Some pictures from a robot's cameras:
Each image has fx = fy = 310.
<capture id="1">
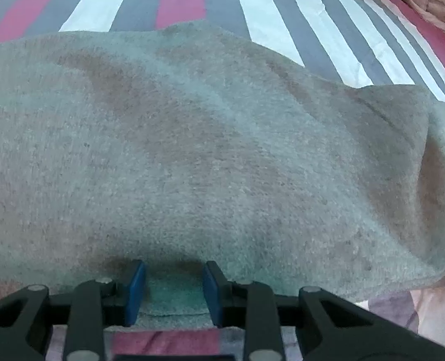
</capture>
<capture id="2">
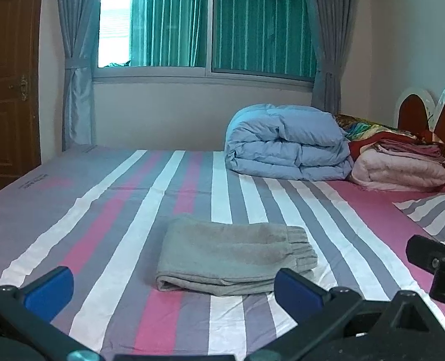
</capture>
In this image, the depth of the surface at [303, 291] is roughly 11.0 cm.
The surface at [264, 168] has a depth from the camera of 124.7 cm.
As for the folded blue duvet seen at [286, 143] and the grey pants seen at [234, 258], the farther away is the folded blue duvet.
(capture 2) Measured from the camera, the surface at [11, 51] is 187.8 cm away.
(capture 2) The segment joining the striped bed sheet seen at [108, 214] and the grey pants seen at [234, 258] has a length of 36.6 cm.
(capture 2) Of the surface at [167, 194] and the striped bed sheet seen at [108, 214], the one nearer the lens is the striped bed sheet seen at [108, 214].
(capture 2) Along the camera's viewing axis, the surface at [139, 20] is 199.7 cm out.
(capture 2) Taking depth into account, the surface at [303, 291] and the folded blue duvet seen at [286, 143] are 119.3 cm apart.
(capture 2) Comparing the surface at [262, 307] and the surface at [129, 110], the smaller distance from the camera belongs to the surface at [262, 307].
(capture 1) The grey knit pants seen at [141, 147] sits 18.5 cm from the camera.
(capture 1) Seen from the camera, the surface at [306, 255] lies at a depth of 15.9 cm.
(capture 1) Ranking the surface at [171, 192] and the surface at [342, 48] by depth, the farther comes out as the surface at [342, 48].
